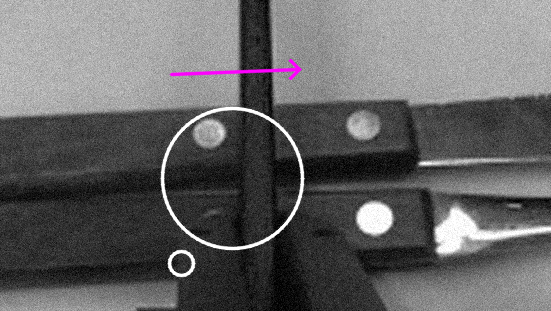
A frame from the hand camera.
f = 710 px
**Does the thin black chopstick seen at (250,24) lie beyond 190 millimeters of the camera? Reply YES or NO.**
NO

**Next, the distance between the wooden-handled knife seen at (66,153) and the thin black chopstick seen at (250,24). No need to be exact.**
approx. 39 millimeters

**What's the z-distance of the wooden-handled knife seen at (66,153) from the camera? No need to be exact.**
approx. 122 millimeters

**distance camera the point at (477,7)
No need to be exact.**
approx. 153 millimeters

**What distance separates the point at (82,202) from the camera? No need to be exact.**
approx. 116 millimeters

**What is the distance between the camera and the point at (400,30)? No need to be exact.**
approx. 150 millimeters

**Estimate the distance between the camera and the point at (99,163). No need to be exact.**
approx. 121 millimeters

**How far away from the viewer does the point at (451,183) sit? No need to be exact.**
approx. 134 millimeters

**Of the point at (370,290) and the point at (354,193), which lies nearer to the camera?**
the point at (370,290)

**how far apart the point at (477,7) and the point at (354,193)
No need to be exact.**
approx. 55 millimeters

